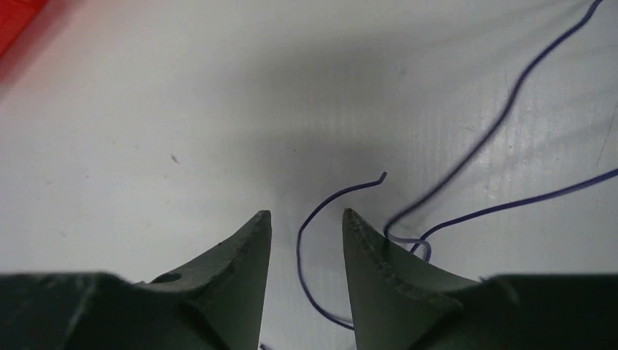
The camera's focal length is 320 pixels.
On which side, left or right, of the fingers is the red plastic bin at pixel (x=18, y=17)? left
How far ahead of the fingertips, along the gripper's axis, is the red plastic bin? 97 mm
